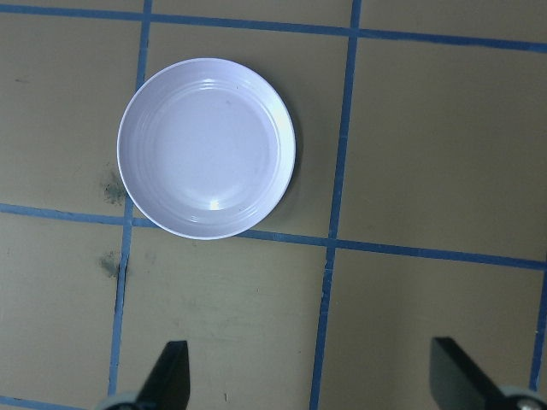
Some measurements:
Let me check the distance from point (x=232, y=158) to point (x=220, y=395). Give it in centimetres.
27.6
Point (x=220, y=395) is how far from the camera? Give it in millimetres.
462
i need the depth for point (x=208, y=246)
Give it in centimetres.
45.9
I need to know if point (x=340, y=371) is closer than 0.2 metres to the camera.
No.
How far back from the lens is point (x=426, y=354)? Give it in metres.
0.444
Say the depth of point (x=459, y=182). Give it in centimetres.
43.7
